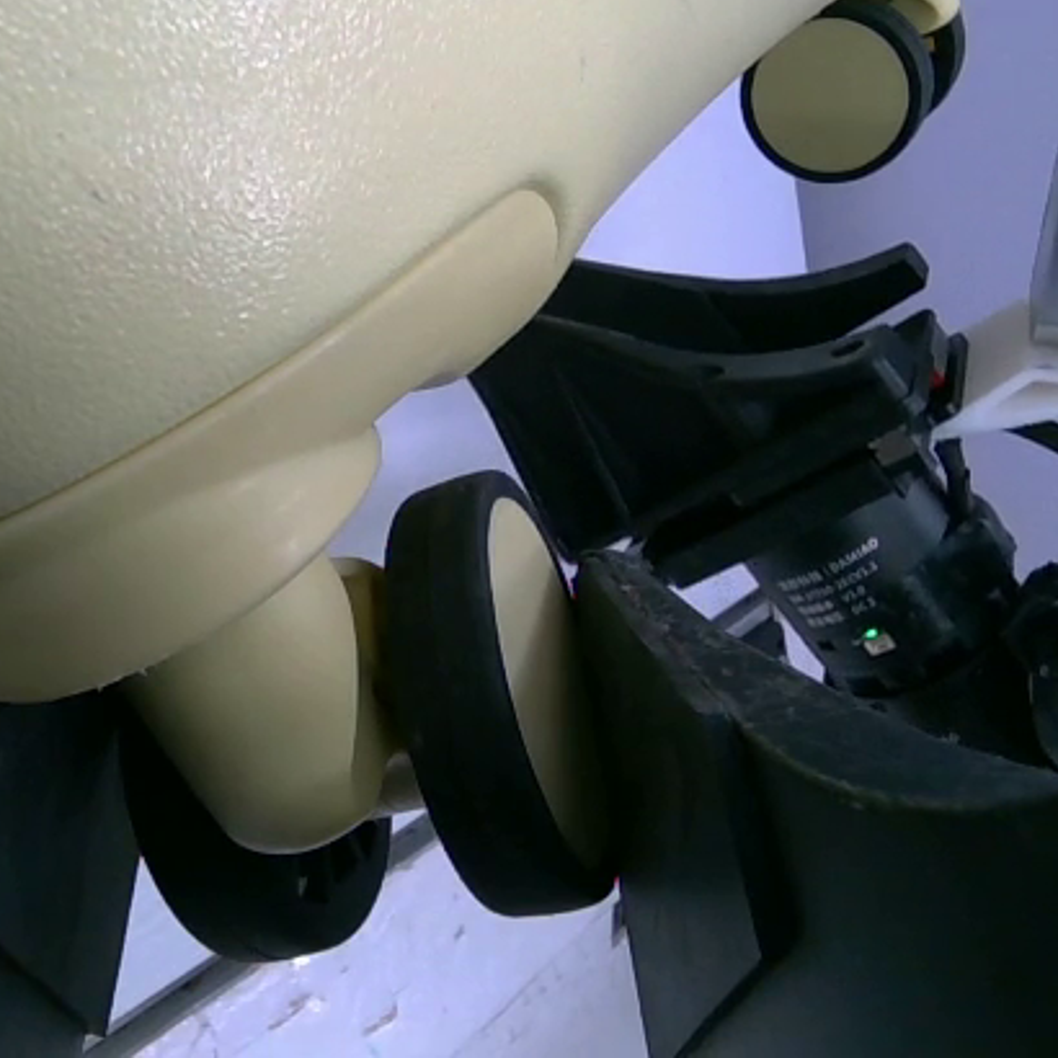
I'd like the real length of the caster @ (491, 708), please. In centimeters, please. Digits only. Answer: 4.7
